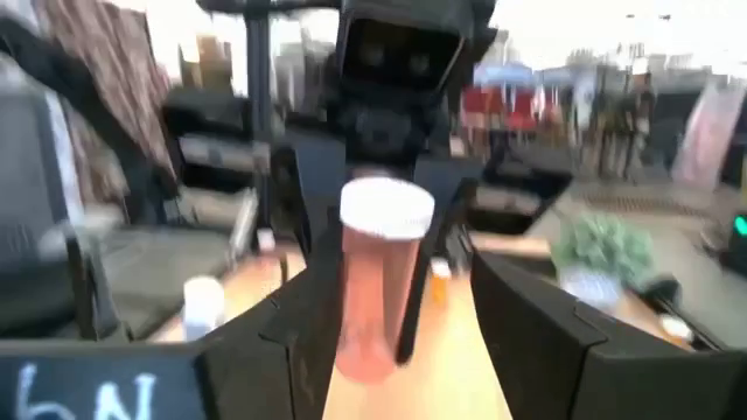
- Does the small white bottle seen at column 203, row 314 appear to the left or to the right of the white cap seen at column 388, row 205 in the frame?
- left
- depth check: moving the small white bottle to the white cap seen at column 388, row 205, does it go closer to the camera or farther from it?
- closer
- If the robot picked up the white cap seen at column 388, row 205 and carried it over to the small white bottle, would it move up or down in the image?
- down
